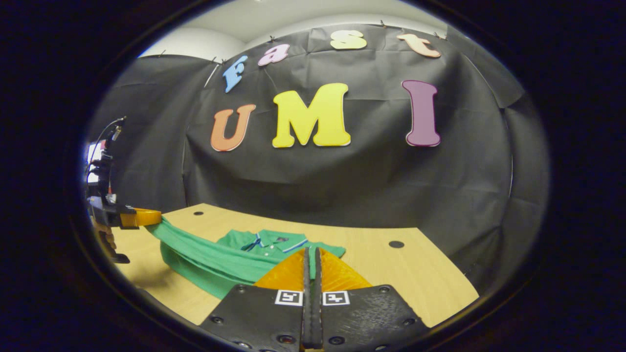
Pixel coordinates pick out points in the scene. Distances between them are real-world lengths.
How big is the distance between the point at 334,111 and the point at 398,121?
0.819 feet

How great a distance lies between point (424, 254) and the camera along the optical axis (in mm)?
327

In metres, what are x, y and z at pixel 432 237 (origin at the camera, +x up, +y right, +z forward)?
(-0.266, 0.487, 0.465)

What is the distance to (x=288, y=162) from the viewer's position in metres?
0.646

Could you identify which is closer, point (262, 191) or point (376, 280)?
point (376, 280)

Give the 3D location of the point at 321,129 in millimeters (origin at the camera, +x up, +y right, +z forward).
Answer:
(226, 30, 586)

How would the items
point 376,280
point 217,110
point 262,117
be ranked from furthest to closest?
1. point 217,110
2. point 262,117
3. point 376,280

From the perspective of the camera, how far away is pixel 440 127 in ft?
1.338

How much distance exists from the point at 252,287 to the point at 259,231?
1.553 ft

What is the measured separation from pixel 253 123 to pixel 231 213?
0.517m

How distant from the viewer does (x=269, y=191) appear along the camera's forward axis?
68.4 centimetres

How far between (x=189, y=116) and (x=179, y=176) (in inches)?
20.31

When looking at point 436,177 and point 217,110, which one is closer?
point 436,177

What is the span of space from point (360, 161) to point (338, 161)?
0.082m

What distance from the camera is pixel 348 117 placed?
54.4 cm

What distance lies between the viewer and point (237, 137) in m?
0.716

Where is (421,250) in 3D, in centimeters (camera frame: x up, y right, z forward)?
(-24.8, 33.7, 35.8)

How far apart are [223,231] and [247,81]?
949 mm

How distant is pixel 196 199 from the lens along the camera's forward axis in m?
0.827

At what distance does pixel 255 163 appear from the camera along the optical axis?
69.0 cm

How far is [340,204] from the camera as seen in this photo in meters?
0.612

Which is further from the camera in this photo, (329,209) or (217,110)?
(217,110)

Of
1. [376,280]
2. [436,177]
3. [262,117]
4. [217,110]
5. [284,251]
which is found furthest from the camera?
[217,110]
